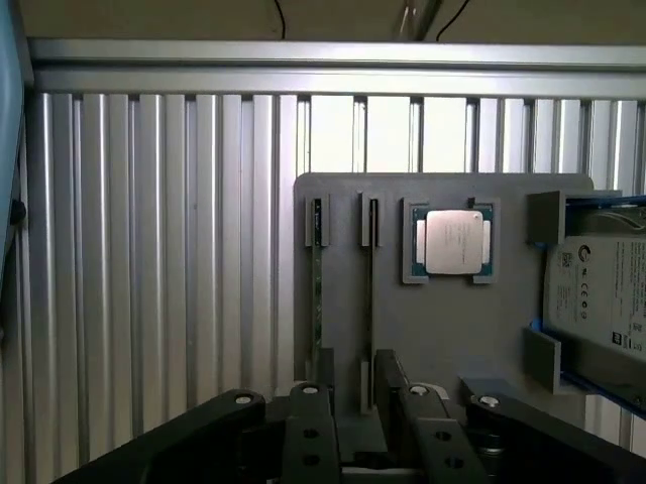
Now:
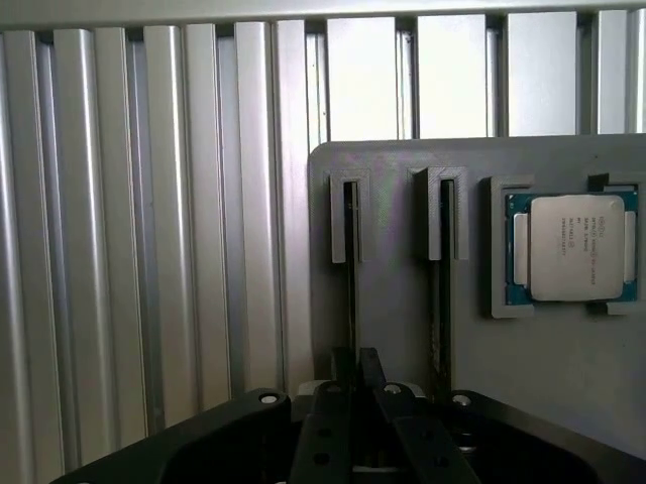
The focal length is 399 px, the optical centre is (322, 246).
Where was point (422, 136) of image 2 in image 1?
[367, 170]
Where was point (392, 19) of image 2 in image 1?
[351, 97]
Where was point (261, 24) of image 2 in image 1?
[270, 97]
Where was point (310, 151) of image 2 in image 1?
[296, 177]
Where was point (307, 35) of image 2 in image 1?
[298, 104]
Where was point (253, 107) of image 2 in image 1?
[262, 148]
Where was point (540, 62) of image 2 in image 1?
[442, 126]
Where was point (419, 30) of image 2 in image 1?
[368, 104]
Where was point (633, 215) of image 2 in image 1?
[488, 223]
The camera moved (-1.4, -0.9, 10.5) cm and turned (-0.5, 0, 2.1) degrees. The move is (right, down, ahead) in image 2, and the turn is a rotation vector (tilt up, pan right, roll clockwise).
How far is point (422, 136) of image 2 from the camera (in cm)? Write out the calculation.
Same point in image 1: (367, 170)
Lens distortion: small
With the camera's turn undone = (367, 170) rotated by (0.5, 0, -2.1) degrees = (364, 165)
Disparity in x = 364 − 422 = -58 px
Pixels from centre = 364 − 322 = 42 px
Depth = (focal length × move right − pixels from centre × move ahead) / disparity = (399 × (-1.4) − 42 × 10.5) / (-58) = (-558.6 − 441) / (-58) = -999.6 / (-58) = 17.2 cm
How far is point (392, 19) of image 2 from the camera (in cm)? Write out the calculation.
Same point in image 1: (351, 97)
Lens distortion: small
With the camera's turn undone = (351, 97) rotated by (0.5, 0, -2.1) degrees = (346, 92)
Disparity in y = 92 − 19 = 73 px
Pixels from centre = 92 − 246 = -154 px
Depth = (focal length × move down − pixels from centre × move ahead) / disparity = (399 × (-0.9) − (-154) × 10.5) / 73 = (-359.1 − (-1617)) / 73 = 1257.9 / 73 = 17.2 cm
